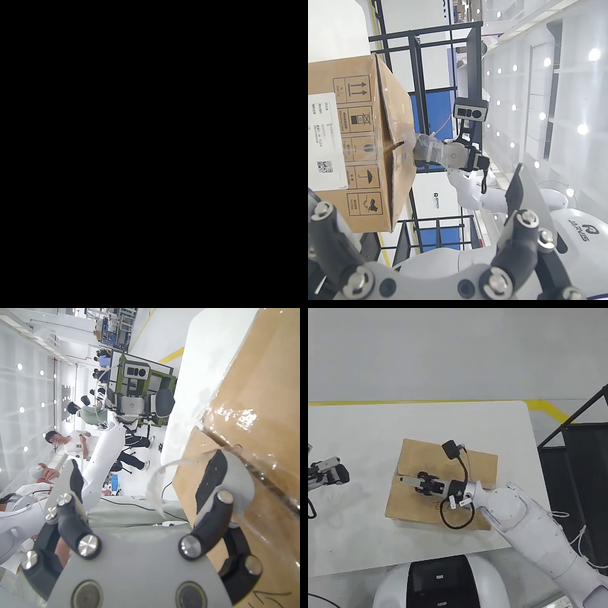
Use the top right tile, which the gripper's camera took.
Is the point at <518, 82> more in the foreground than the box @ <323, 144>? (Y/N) N
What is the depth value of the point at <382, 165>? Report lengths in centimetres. 23.1 cm
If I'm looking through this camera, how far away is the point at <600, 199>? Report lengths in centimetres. 449.9 cm
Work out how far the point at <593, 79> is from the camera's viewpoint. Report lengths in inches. 190.5 in
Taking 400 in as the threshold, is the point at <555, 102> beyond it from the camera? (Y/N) N
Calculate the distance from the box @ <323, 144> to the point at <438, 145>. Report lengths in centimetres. 19.4 cm
